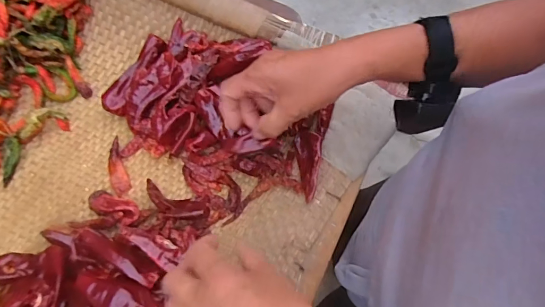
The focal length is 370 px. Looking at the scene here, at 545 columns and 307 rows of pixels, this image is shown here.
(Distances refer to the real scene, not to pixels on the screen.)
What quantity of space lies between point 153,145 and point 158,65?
0.325 feet

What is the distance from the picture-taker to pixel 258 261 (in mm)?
298

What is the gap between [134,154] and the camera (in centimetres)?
46.8

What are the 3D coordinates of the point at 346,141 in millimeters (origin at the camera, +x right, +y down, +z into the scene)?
(88, -15, 449)

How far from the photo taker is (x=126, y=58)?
0.520 m

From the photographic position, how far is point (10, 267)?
32.7 centimetres

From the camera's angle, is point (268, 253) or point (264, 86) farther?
point (268, 253)

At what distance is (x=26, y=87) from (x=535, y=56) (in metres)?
0.573

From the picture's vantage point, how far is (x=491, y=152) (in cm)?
21.5

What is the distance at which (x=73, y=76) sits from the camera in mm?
491

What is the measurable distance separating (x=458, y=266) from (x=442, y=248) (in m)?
0.018

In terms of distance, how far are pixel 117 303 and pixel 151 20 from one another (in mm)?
358

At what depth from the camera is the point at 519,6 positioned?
1.051ft

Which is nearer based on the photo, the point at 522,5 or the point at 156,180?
the point at 522,5

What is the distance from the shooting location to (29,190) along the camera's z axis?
438 millimetres

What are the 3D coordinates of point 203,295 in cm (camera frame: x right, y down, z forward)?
(-5.0, 10.2, 27.0)

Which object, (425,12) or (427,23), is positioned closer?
(427,23)

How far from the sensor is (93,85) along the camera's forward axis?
1.664 ft

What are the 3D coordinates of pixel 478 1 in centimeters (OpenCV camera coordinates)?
(103.9, -76.8, 188.7)

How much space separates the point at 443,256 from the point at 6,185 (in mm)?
468

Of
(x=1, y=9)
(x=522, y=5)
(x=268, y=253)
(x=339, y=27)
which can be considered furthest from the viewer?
(x=339, y=27)

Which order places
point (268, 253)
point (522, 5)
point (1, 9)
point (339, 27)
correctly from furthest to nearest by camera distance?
point (339, 27)
point (1, 9)
point (268, 253)
point (522, 5)

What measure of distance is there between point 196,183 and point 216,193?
0.090ft
